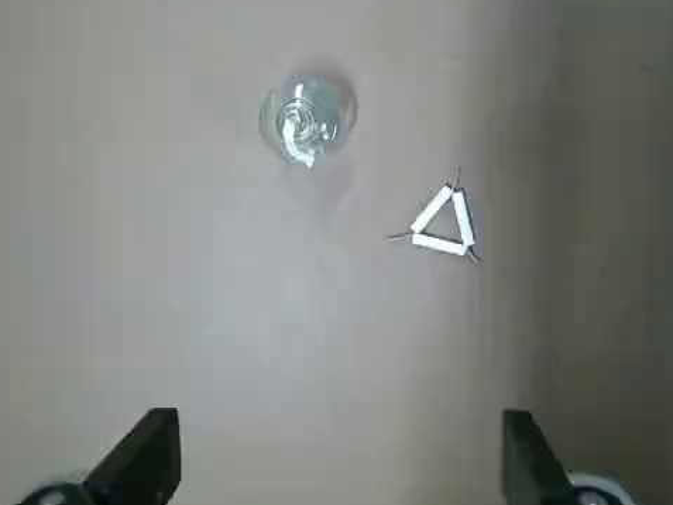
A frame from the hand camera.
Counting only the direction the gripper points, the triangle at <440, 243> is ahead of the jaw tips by 41.6 centimetres.
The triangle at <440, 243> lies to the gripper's right.
